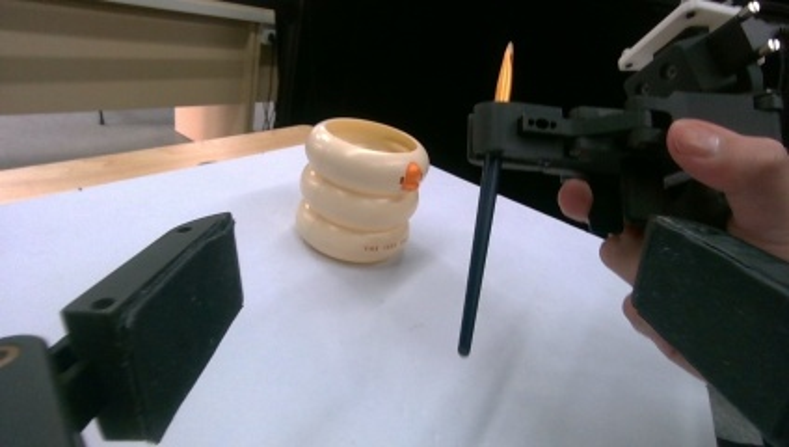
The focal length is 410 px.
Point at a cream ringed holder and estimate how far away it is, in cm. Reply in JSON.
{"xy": [363, 185], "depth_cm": 30.2}
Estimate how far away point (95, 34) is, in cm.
128.0
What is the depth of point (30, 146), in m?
1.73
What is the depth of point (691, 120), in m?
0.16
